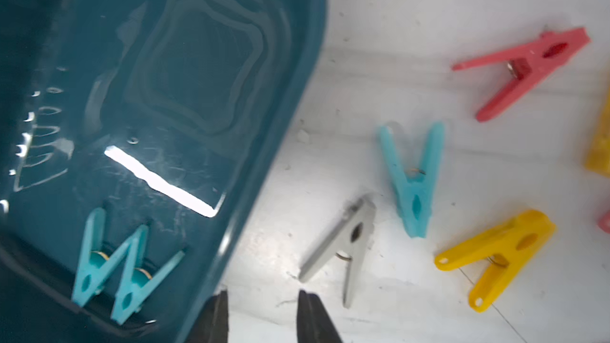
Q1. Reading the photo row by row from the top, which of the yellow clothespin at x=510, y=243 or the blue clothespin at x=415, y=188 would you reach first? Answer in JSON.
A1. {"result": "the blue clothespin"}

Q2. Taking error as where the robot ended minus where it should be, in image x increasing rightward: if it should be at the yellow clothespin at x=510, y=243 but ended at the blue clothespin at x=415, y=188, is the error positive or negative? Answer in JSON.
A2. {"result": "negative"}

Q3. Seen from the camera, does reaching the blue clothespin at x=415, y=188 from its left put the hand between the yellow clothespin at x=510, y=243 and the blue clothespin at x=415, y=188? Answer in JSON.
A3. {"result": "no"}

